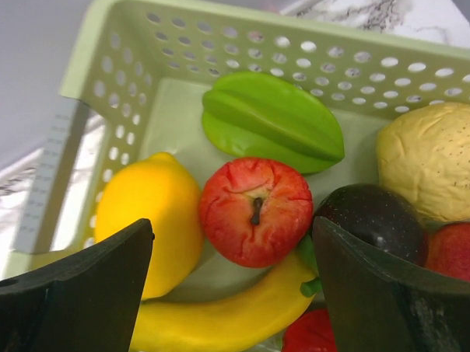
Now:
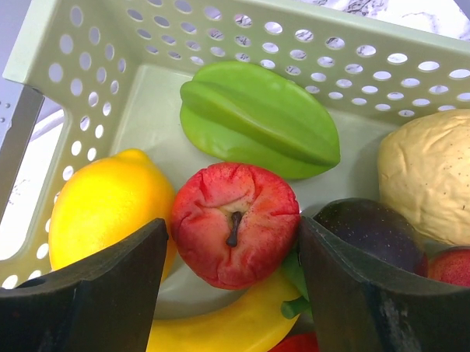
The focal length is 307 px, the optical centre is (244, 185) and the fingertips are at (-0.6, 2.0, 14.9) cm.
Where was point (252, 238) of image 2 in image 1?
[272, 218]
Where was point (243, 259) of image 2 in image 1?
[264, 236]
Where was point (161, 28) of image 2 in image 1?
[183, 46]
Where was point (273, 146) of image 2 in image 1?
[286, 144]
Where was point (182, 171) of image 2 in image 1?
[204, 171]
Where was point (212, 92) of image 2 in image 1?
[232, 98]
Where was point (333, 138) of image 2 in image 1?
[337, 136]
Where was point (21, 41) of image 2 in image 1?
[73, 64]
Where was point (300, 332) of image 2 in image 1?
[319, 308]
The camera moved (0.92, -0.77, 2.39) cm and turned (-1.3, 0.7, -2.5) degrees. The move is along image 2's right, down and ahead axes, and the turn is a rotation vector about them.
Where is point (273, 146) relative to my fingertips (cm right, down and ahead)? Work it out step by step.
Same point in image 1: (286, 144)
Lens distortion: small
Corrected for the turn = (286, 144) rotated by (1.3, -0.7, 2.5) degrees = (284, 139)
Disparity in x = 284 - 273 = 11 px
Pixels from centre = 284 - 244 = 40 px
Depth = (focal length * move right - pixels from centre * move ahead) / disparity = (307 * 0.92 - 40 * 2.39) / 11 = (282.44 - 95.6) / 11 = 186.84 / 11 = 17.0 cm
Right of the camera = (x - centre x) * depth / focal length = (273 - 244) * 17.0 / 307 = 1.6 cm
Down from the camera = (y - centre y) * depth / focal length = (146 - 185) * 17.0 / 307 = -2.2 cm
Offset = (right, down, depth) - fingertips = (1.6, -2.2, 17.0) - (-0.6, 2.0, 14.9) = (2.2, -4.2, 2.1) cm
Between the fingers? no
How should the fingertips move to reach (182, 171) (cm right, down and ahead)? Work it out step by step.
Same point in image 1: (204, 171)
Lens distortion: small
Corrected for the turn = (204, 171) rotated by (1.3, -0.7, 2.5) degrees = (201, 162)
Disparity in x = 201 - 182 = 19 px
Pixels from centre = 201 - 244 = -43 px
Depth = (focal length * move right - pixels from centre * move ahead) / disparity = (307 * 0.92 - (-43) * 2.39) / 19 = (282.44 - (-102.77)) / 19 = 385.21 / 19 = 20.3 cm
Right of the camera = (x - centre x) * depth / focal length = (182 - 244) * 20.3 / 307 = -4.1 cm
Down from the camera = (y - centre y) * depth / focal length = (171 - 185) * 20.3 / 307 = -0.9 cm
Offset = (right, down, depth) - fingertips = (-4.1, -0.9, 20.3) - (-0.6, 2.0, 14.9) = (-3.5, -2.9, 5.4) cm
Between the fingers? no
